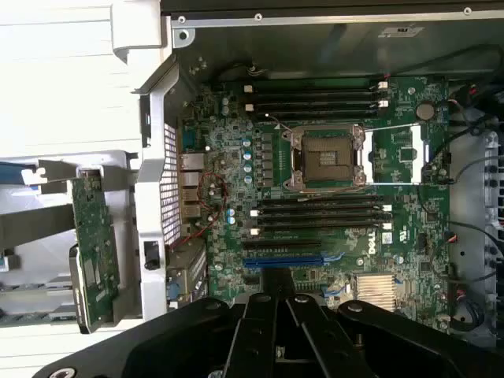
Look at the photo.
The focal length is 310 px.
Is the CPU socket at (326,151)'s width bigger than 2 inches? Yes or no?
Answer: Yes.
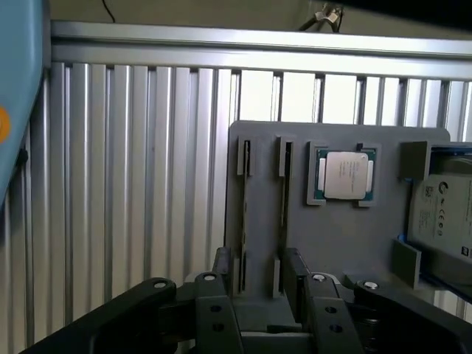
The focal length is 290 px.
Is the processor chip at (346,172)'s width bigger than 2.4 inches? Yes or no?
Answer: No.
